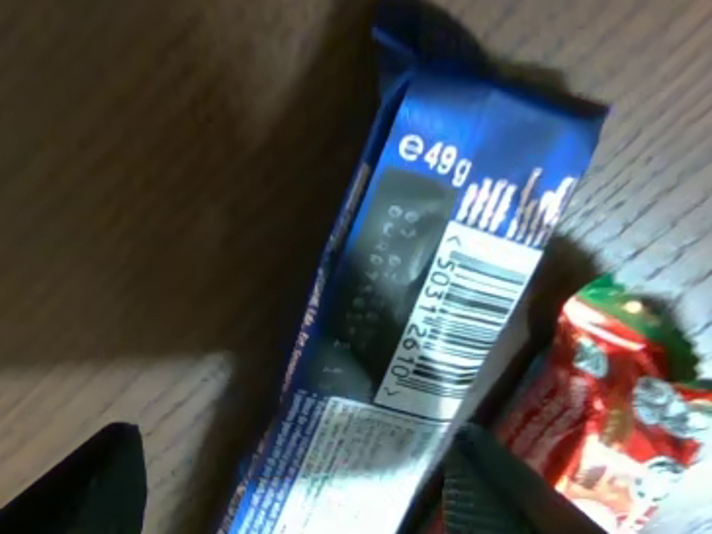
how much do i slide the jaws over and up or down so they're lined up on the blue bar near <431, 304>
Give it in cm. 2.1 cm right and 2.2 cm up should do it.
Determine the axial distance between the fingertips and the blue bar near <431, 304>. Give it in cm. It's 0.8 cm.
